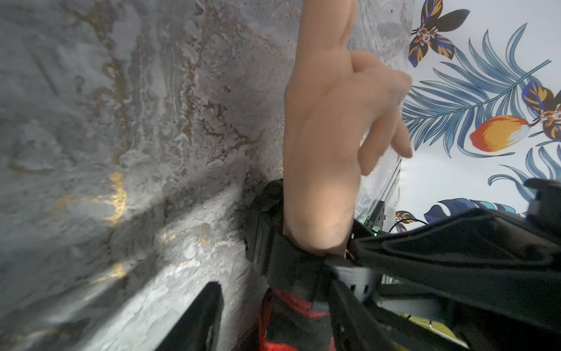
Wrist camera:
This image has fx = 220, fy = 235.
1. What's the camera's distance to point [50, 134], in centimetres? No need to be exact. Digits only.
6
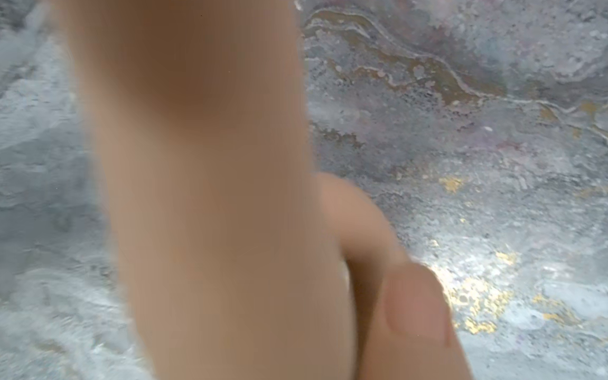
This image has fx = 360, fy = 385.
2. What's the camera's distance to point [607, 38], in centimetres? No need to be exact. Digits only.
13
